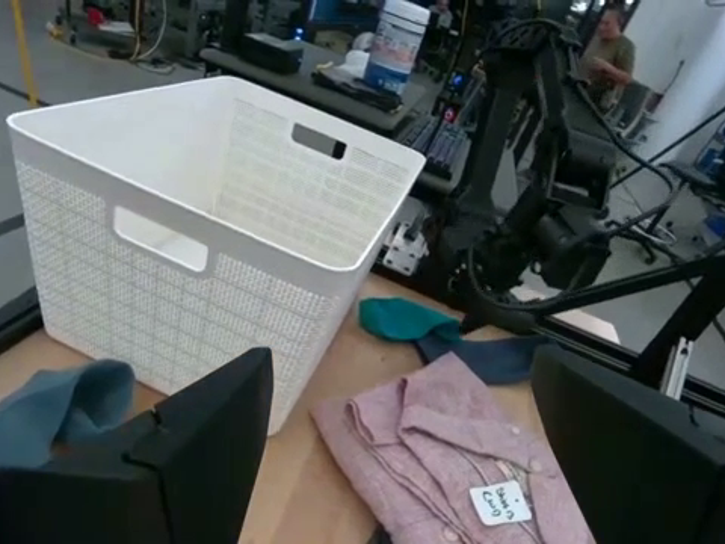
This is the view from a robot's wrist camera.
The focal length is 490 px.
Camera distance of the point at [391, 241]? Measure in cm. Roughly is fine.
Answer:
88
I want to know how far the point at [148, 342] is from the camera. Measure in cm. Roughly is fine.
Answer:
43
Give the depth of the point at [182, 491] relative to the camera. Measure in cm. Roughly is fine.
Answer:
6
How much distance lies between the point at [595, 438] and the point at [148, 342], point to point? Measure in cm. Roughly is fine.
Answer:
42
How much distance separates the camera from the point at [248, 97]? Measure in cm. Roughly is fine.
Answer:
67
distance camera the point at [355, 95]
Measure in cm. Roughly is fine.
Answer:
111
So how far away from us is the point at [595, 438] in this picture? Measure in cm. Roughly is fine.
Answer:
8
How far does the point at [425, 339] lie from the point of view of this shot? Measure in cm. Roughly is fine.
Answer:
67
